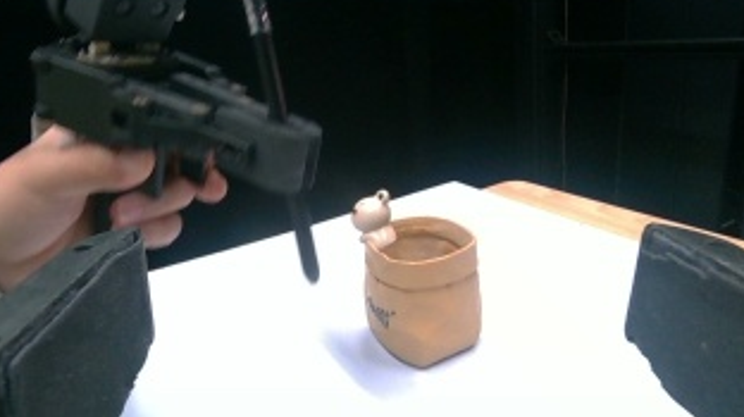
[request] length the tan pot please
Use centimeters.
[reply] I'd put the tan pot at 10.5 cm.
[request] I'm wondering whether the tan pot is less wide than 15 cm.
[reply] Yes
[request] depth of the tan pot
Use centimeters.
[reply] Close to 31.3 cm.
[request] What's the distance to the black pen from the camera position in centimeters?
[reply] Its depth is about 19.8 cm.
